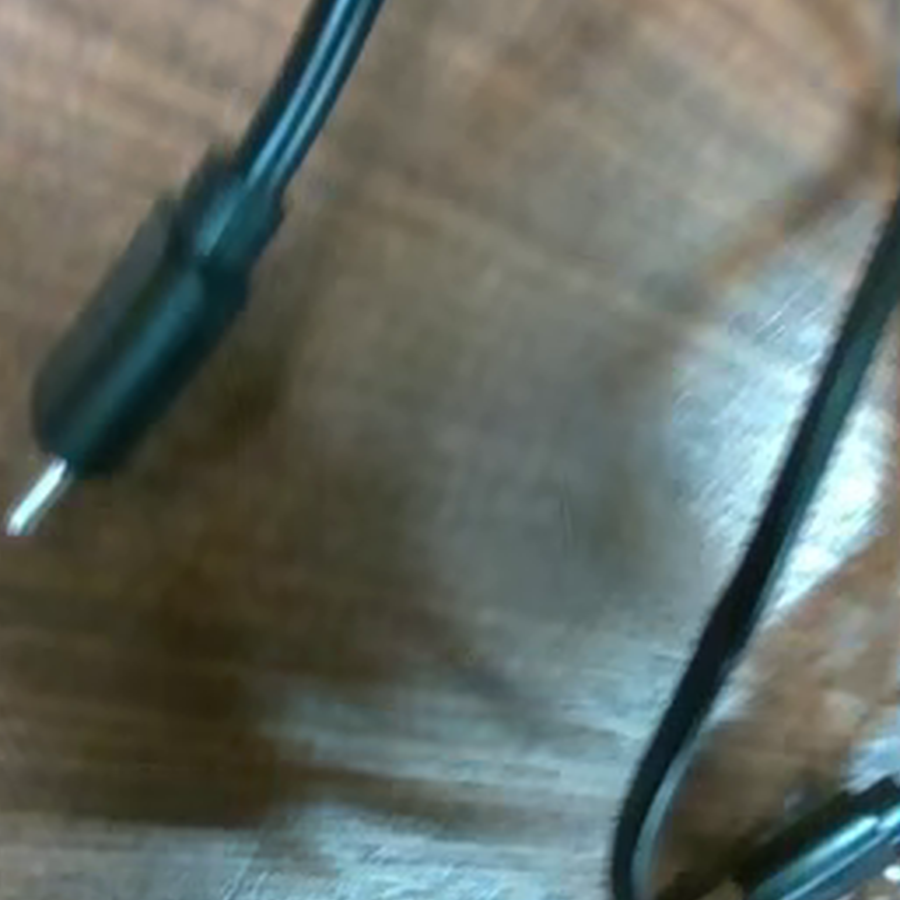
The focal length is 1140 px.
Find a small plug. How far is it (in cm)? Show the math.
Pixel: (134, 344)
Opposite edges: (8, 527), (250, 183)
Apparent size = sqrt((250 - 8)^2 + (527 - 183)^2) = 421 px
Real size: about 3.0 cm
Distance = focal length * real size / apparent size = 1140 * 3.0 / 421 = 8.1 cm
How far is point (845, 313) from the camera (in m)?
0.11
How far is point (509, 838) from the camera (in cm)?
11.7
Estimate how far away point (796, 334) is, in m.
0.11
